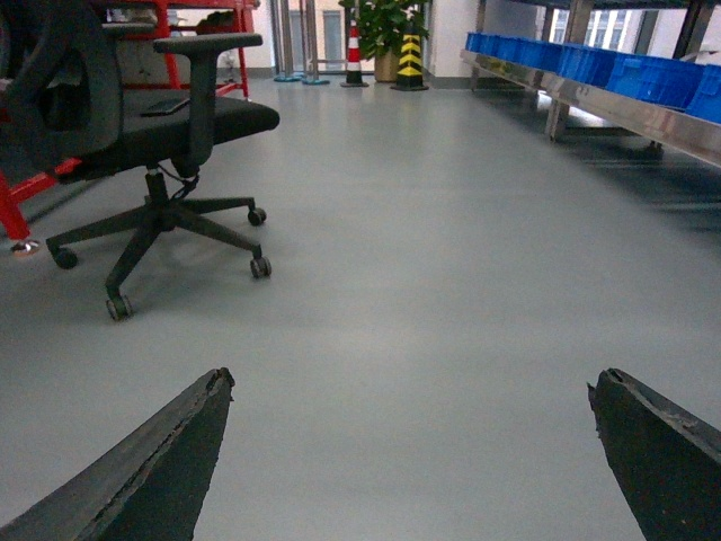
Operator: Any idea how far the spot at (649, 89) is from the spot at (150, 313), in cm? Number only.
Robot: 177.1
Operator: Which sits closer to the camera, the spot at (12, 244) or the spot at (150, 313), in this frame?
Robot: spot at (150, 313)
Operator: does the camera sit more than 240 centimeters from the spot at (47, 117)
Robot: No
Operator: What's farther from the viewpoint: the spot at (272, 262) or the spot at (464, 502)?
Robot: spot at (272, 262)
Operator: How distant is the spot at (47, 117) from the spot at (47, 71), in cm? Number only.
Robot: 12.2
